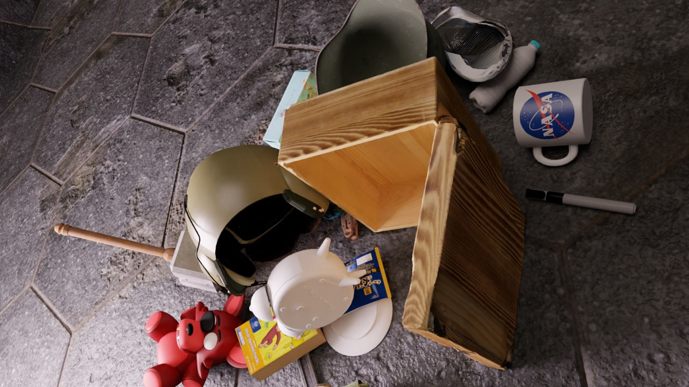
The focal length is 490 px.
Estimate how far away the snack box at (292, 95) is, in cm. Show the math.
Edge pixels: (311, 71), (273, 147)
True size ≈ 17.9 cm
Size in the image = √((311 - 273)² + (147 - 71)²) = 85 px
Depth = focal length × true size / size in the image = 490 × 17.9 / 85 = 103.2 cm
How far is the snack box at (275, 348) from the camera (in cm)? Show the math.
Edge pixels: (248, 372), (320, 329)
True size ≈ 14.0 cm
Size in the image = √((320 - 248)² + (372 - 329)²) = 84 px
Depth = focal length × true size / size in the image = 490 × 14.0 / 84 = 81.7 cm
